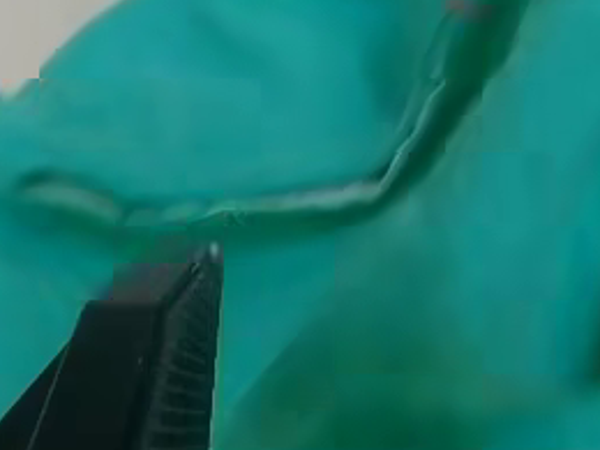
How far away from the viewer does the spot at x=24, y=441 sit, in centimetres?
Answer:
The depth is 7.0 centimetres.
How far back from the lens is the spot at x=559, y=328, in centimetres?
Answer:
About 8.7 centimetres.
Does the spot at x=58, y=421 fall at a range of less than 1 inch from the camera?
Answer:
No
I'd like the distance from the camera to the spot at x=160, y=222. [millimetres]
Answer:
179 millimetres, roughly.
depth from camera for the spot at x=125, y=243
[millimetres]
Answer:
Roughly 183 millimetres from the viewpoint.
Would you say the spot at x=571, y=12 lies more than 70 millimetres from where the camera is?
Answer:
Yes
